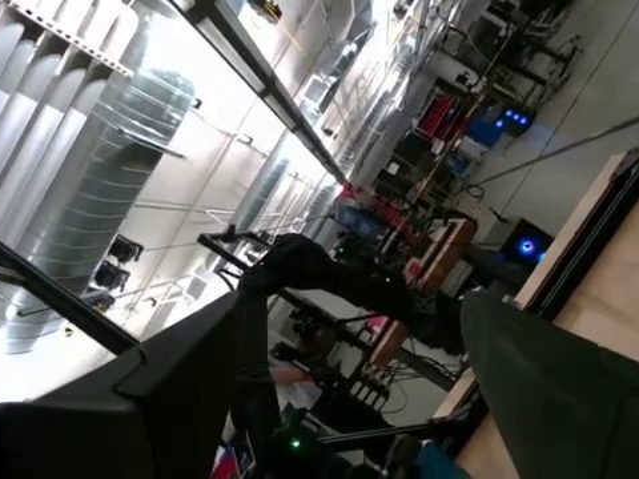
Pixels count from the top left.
The estimated depth of the surface at (312, 21) from the camera is 4.43 metres.
The camera sees the surface at (164, 128) at a depth of 2.86 metres.
Of the two, the surface at (450, 99) and the surface at (183, 246), the farther is the surface at (450, 99).
The picture puts the surface at (426, 41) at a depth of 5.42 metres.
In camera coordinates, the surface at (365, 136) has a depth of 5.64 metres.
The surface at (583, 36) has a depth from the camera of 5.15 metres.
